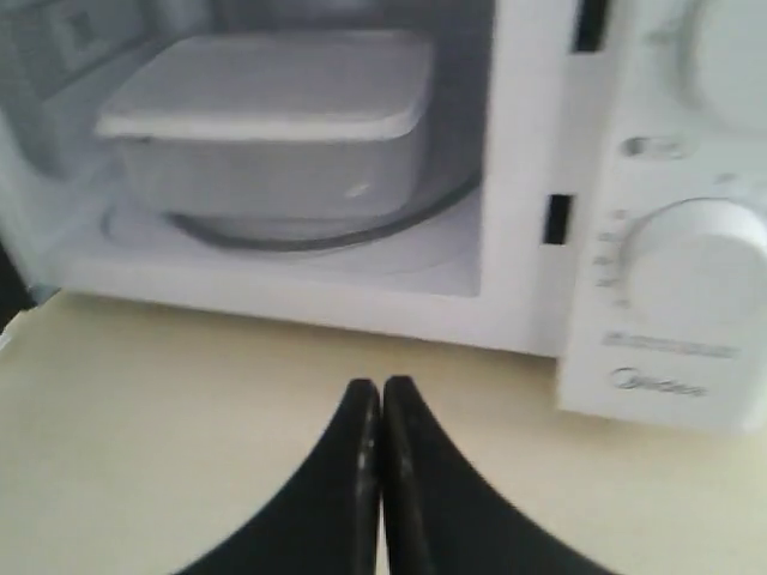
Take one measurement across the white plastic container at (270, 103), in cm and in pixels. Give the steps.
True span: about 17.2 cm
Edges: (115, 140), (428, 130)
Span in pixels = sqrt((428 - 115)^2 + (140 - 130)^2) = 313 px
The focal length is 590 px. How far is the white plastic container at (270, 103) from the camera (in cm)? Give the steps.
Distance = focal length * true span / span in pixels = 590 * 17.2 / 313 = 32.4 cm
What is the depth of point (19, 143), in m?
0.35
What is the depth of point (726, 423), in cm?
24.7
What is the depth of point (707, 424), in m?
0.25
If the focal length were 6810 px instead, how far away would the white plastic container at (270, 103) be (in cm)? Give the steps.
Distance = focal length * true span / span in pixels = 6810 * 17.2 / 313 = 374.2 cm
